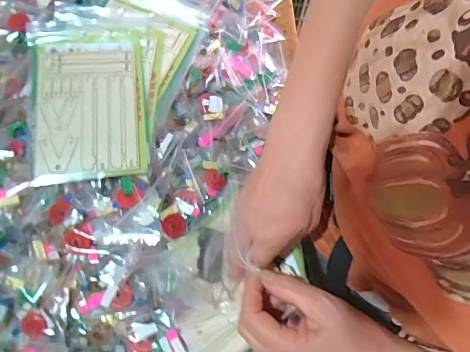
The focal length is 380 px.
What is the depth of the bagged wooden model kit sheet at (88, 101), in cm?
50.9
